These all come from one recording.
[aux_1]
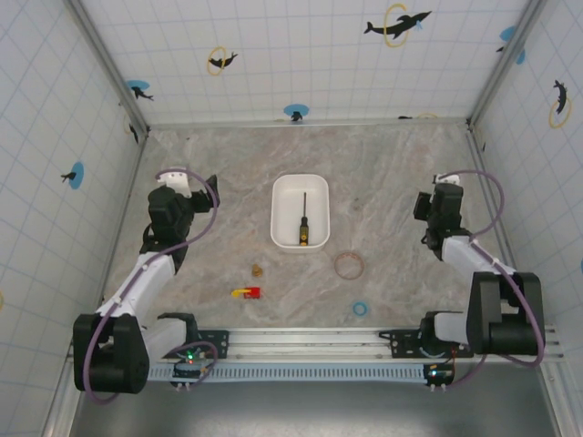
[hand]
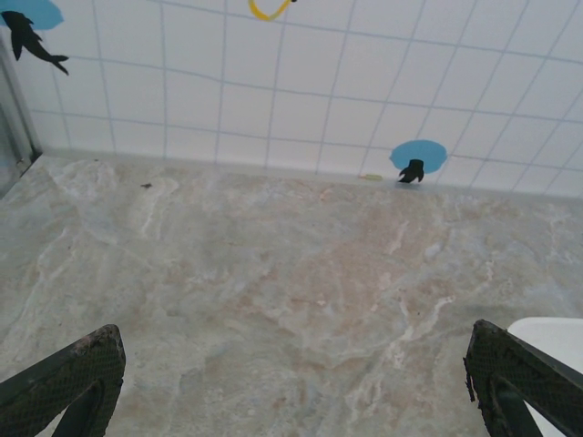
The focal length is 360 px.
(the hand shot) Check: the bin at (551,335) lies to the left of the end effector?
No.
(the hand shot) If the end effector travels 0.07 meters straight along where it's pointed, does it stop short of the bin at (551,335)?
Yes.
